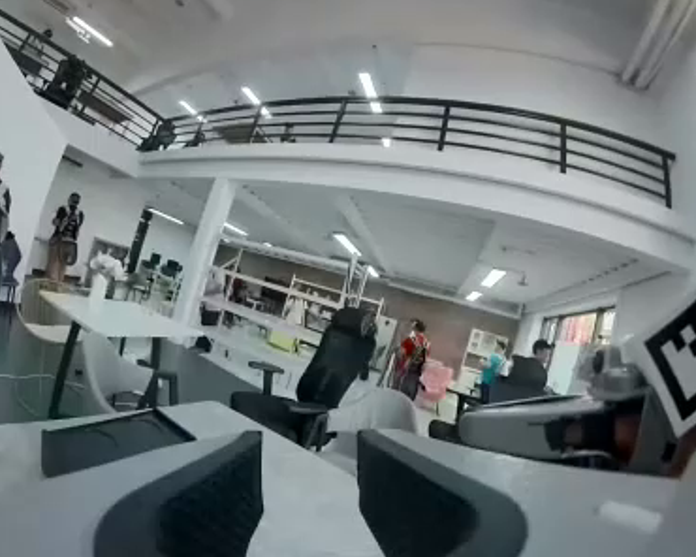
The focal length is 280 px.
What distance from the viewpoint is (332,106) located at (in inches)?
147.80

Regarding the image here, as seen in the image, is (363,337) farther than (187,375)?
No

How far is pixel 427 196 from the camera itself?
264.3 cm

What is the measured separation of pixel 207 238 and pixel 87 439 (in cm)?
349.3

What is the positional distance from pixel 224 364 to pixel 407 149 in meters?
3.31

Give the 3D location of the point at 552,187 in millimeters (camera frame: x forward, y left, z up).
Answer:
(2290, -1859, 832)

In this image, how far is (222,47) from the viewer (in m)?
4.29

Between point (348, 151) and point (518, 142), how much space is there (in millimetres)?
1852

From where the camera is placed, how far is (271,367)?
1.74 metres

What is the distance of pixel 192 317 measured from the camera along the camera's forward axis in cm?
335.5

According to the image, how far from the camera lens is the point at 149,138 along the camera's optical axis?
14.403 ft

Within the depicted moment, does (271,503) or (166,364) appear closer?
(271,503)

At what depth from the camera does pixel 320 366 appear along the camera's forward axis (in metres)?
1.72

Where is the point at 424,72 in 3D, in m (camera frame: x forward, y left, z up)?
(3.359, -1.077, 2.755)

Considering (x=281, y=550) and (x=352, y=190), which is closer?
(x=281, y=550)

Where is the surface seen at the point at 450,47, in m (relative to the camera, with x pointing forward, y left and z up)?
(3.352, -1.517, 3.235)

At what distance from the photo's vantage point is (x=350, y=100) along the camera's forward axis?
3.40m

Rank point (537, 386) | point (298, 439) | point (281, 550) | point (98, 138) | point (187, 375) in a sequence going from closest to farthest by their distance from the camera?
point (281, 550)
point (298, 439)
point (537, 386)
point (187, 375)
point (98, 138)

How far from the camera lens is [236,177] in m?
3.43

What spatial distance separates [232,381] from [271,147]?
9.230 ft

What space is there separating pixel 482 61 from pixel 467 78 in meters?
0.43

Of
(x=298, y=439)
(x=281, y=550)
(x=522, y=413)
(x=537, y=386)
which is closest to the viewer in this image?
(x=522, y=413)

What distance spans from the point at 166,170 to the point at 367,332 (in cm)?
441.4
